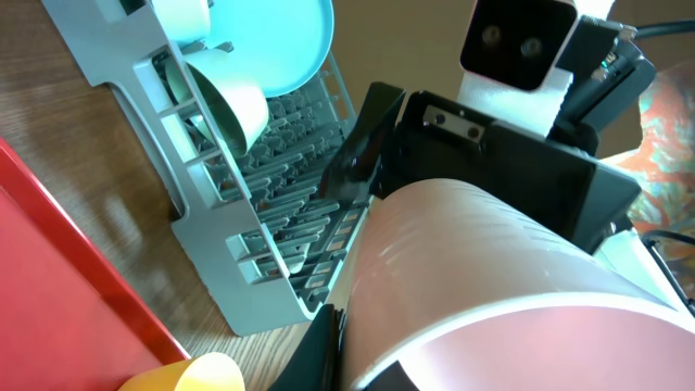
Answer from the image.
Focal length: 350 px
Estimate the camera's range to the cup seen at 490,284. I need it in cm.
5.6 centimetres.
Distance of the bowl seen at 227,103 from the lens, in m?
0.326 metres.
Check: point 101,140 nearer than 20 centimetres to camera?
No.
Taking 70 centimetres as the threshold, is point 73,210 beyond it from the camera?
No.
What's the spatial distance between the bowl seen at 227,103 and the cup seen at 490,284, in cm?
31.8 centimetres.
